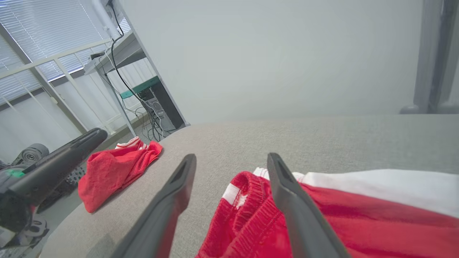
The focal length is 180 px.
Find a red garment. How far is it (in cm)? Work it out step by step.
Location: (117, 166)
Endpoints: (103, 150), (129, 184)
Span in pixels = √((129 − 103)² + (184 − 150)²) = 43 px
True span ≈ 8.5 cm
Depth = focal length × true span ÷ span in pixels = 180 × 8.5 ÷ 43 = 35.6 cm
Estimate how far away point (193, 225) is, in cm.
20.9
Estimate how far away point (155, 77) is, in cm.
140.9
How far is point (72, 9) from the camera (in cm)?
194.4
